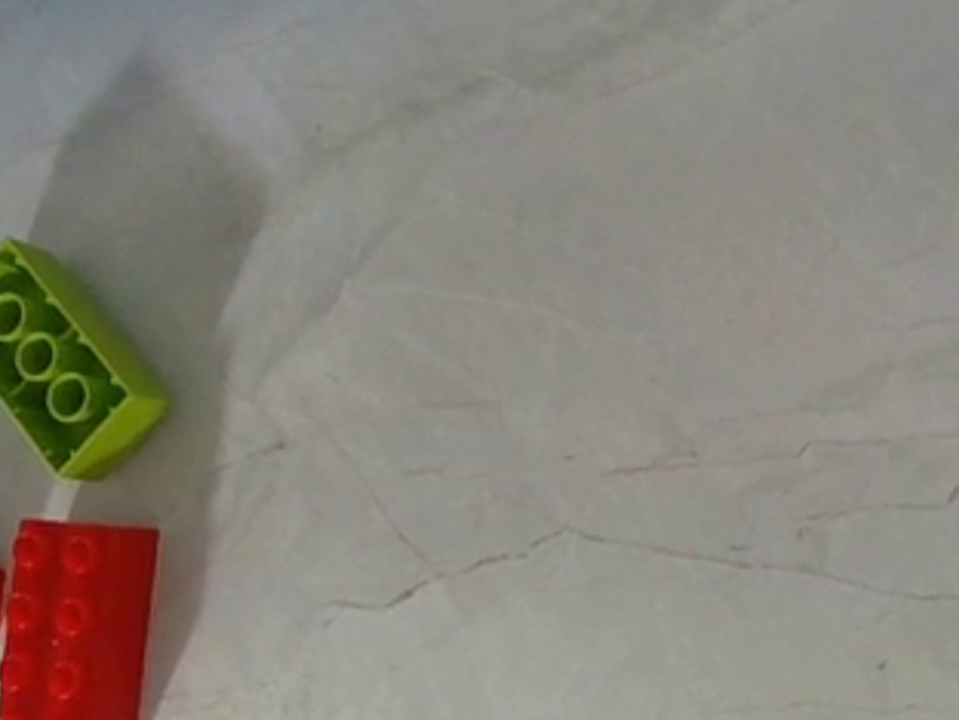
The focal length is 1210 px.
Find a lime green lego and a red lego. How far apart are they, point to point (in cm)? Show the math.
Lime green lego: pixel (63, 370), depth ≈ 32.6 cm
Red lego: pixel (81, 580), depth ≈ 31.4 cm
Offset across the image ≈ 5.6 cm
Depth offset = 32.6 - 31.4 = 1.2 cm
Straight-line distance = sqrt(offset across the image^2 + depth offset^2) = sqrt(5.6^2 + 1.2^2) = 5.7 cm
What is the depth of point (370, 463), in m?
0.317
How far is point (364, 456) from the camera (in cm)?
31.8
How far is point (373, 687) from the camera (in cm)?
30.9
